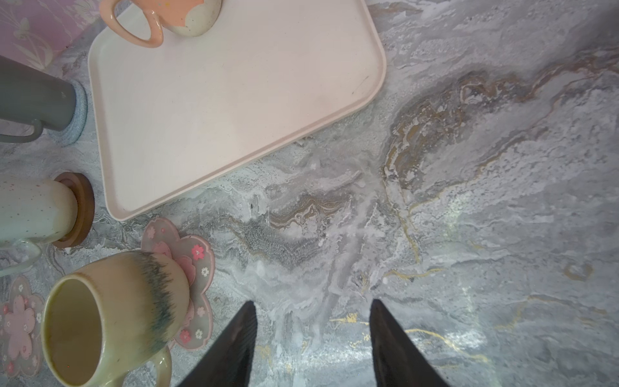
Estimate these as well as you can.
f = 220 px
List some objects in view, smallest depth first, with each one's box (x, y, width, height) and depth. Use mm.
beige ceramic mug: [41, 250, 148, 137]; 164 mm
pink flower coaster: [141, 218, 74, 132]; 255 mm
cream plastic tray: [88, 0, 298, 221]; 279 mm
round wooden coaster: [53, 172, 42, 76]; 324 mm

